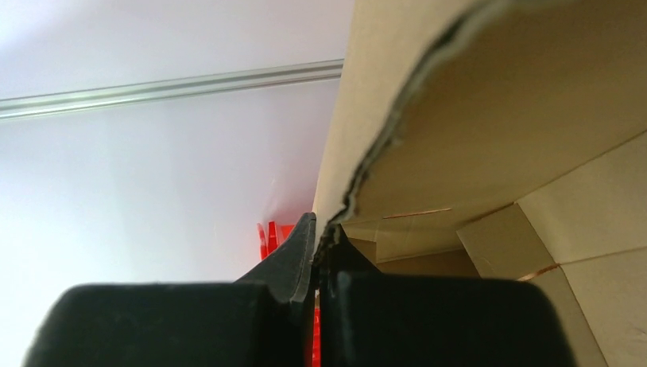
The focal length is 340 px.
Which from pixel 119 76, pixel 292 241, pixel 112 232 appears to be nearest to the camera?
pixel 292 241

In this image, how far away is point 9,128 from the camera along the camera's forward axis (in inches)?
25.37

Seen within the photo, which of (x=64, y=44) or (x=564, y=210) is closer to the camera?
(x=564, y=210)

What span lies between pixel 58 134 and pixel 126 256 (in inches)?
10.87

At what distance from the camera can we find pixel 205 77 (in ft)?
2.188

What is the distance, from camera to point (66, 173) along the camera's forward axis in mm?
661

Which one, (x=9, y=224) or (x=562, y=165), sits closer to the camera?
(x=562, y=165)

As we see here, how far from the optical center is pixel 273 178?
724 mm

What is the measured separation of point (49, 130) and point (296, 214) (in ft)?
1.697

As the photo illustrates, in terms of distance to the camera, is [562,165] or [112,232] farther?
[112,232]

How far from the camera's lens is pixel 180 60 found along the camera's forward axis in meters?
0.570

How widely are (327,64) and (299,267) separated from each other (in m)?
0.671

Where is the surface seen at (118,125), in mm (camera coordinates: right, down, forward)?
(-416, -117, 677)

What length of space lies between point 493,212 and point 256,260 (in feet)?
1.727

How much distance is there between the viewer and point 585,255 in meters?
0.254

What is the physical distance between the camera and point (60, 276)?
2.164 ft

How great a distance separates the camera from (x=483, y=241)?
29.9cm

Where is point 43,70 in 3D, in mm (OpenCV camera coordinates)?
(-453, -182, 535)

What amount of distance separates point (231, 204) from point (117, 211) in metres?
0.227

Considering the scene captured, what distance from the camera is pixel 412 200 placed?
21.5 cm

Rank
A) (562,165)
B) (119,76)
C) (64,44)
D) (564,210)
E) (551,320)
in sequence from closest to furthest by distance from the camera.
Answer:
1. (551,320)
2. (562,165)
3. (564,210)
4. (64,44)
5. (119,76)

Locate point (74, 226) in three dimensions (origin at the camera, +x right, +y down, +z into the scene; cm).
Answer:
(-49.6, 8.5, 66.4)

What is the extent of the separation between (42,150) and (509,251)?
808 millimetres
